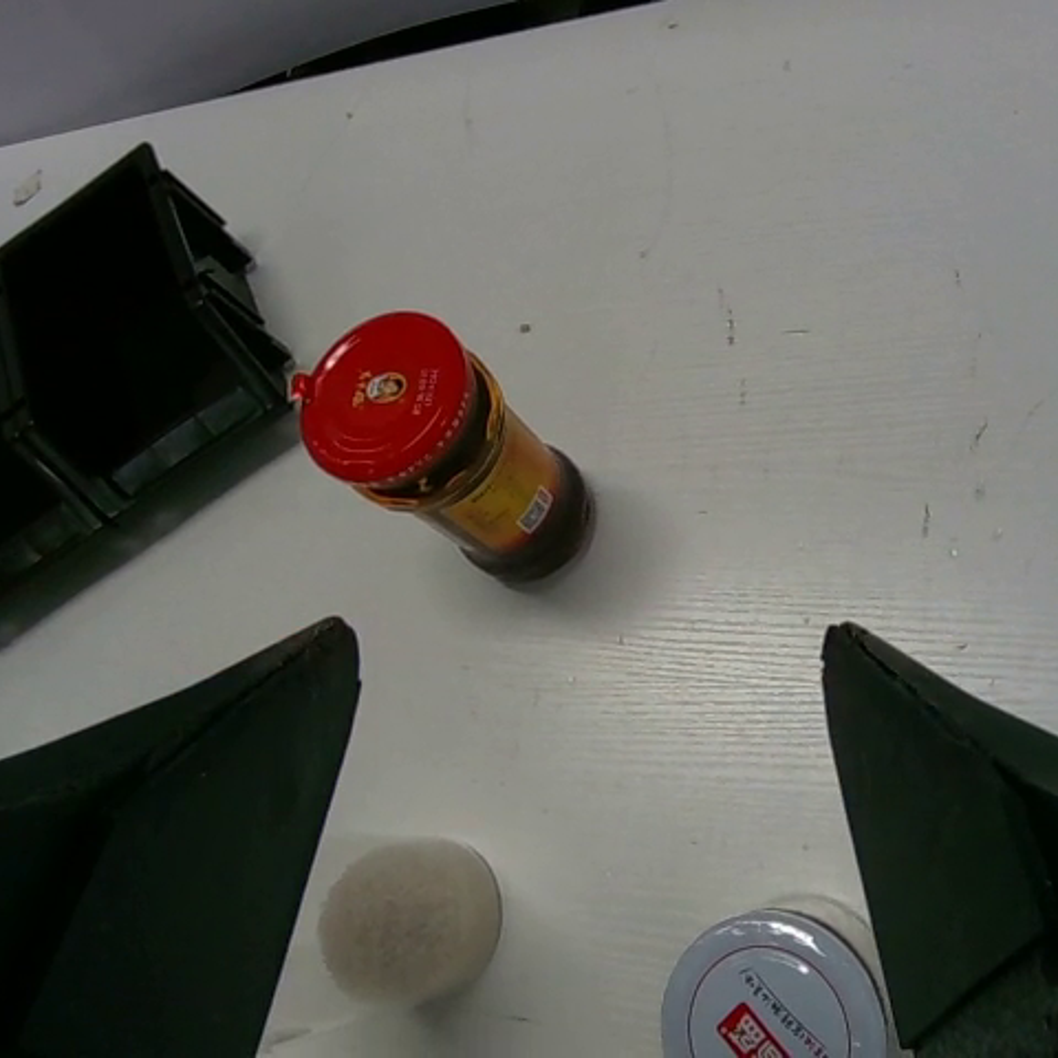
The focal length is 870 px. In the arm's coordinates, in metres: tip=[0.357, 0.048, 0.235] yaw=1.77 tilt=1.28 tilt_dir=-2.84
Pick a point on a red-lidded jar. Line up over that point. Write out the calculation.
Red-lidded jar: pixel (408, 419)
Going straight down, the gripper lands at: (786, 780)
Error right in the image ≈ -0.099 m
Error up in the image ≈ 0.105 m
Image right, in the arm's axes = (cos(yaw), sin(yaw)) = (cos(1.77), sin(1.77)) = (-0.198, 0.980)
Image up, in the arm's axes = (-sin(yaw), cos(yaw)) = (-0.980, -0.198)
Move = error right * image right + error up * image up = -0.099 * (-0.198, 0.980) + 0.105 * (-0.980, -0.198) = (-0.083, -0.118) m
Target = tip + move = (0.357, 0.048) + (-0.083, -0.118) = (0.274, -0.070) m
Length of the move = sqrt((-0.083)^2 + (-0.118)^2) = 0.144 m
Already lined up (within 0.02 m)? 0.144 >= 0.02, so no
